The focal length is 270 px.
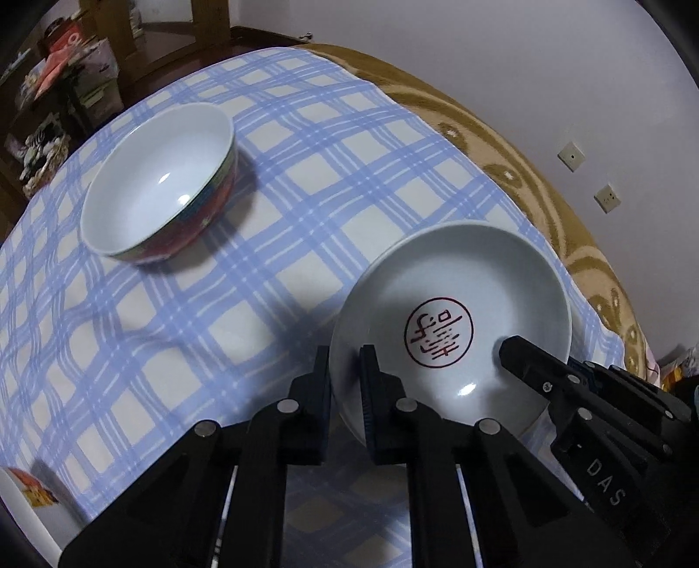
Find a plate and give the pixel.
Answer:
[26,490]

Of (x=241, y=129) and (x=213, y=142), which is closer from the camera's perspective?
(x=213, y=142)

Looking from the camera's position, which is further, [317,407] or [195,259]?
[195,259]

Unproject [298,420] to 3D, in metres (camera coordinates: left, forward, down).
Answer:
(0.015, 0.073, 0.041)

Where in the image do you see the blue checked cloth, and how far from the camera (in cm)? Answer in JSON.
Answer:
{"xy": [306, 175], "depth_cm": 17.0}

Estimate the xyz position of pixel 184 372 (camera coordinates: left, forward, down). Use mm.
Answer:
(83, 115, 45)

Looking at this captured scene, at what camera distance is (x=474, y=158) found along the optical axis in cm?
22.8

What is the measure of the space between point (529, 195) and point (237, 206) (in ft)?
0.917

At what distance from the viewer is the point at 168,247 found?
0.369 ft

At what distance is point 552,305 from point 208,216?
0.597 feet

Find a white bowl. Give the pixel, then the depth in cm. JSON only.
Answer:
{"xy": [450, 280], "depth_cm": 13.7}

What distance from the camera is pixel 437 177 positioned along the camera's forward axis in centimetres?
19.0

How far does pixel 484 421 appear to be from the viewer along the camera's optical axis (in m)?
0.064

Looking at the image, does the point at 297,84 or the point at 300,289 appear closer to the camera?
the point at 300,289

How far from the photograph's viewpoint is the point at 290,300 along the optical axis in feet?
0.475

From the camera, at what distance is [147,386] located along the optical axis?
0.111m

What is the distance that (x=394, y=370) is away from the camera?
13.5 centimetres

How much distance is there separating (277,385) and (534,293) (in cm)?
14.1

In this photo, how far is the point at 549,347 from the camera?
0.108 meters

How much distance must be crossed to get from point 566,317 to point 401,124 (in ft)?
0.668
